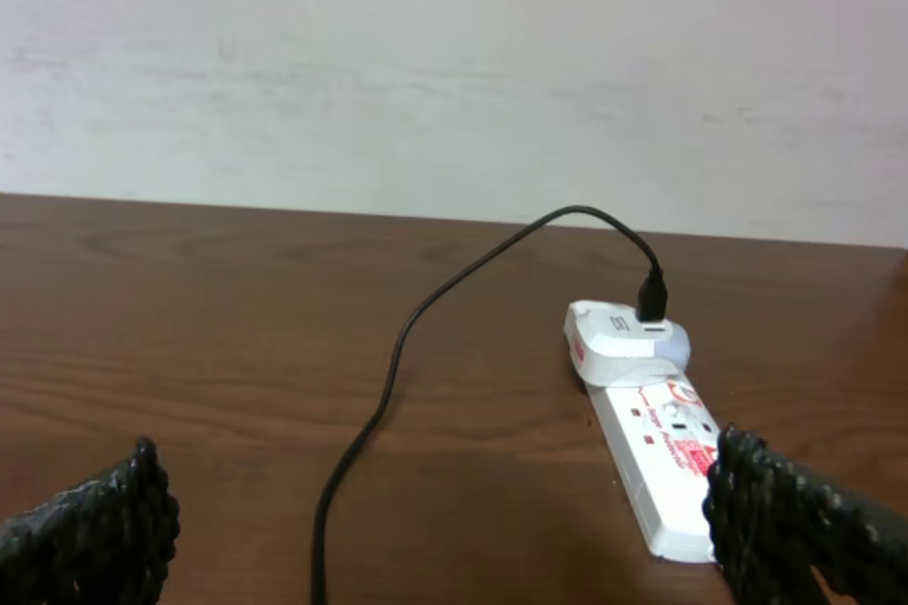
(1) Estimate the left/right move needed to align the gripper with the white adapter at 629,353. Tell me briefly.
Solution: Close to 12.0 centimetres right.
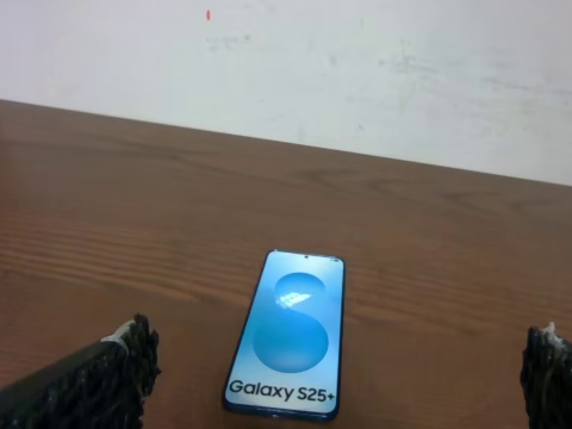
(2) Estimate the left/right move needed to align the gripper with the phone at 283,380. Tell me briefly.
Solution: Close to 3.9 centimetres left.
